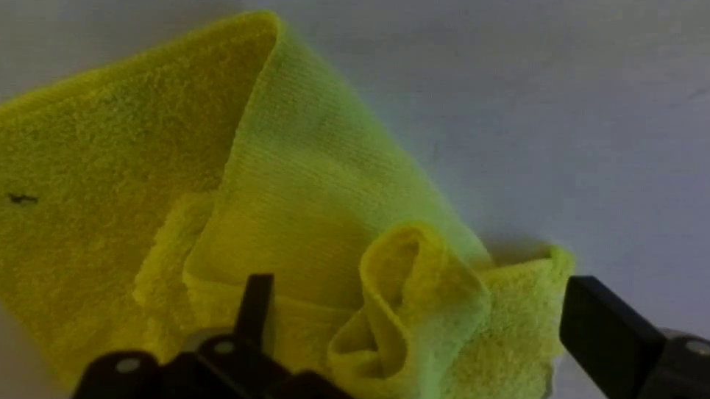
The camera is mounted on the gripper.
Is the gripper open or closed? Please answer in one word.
Open
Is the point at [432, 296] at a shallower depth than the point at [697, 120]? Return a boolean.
True
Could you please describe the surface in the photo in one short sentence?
It is a plain, pale greyish surface.
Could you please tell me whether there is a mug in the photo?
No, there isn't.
